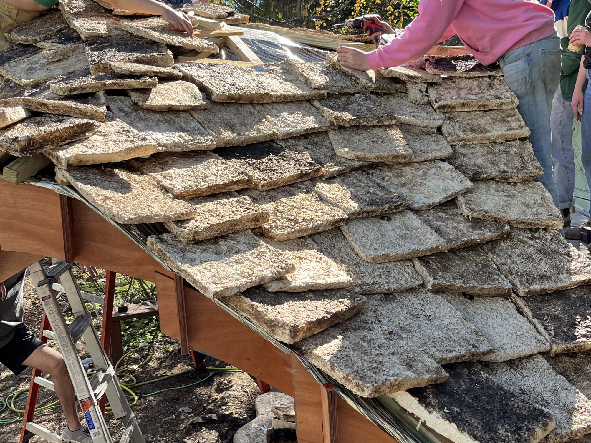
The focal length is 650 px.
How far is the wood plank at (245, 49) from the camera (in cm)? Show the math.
Edges: (232, 35), (256, 64)
Actual size ≈ 18.4 cm
Apparent size = sqrt((256 - 232)^2 + (64 - 35)^2) = 38 px
Depth = focal length * actual size / apparent size = 650 * 18.4 / 38 = 314.7 cm
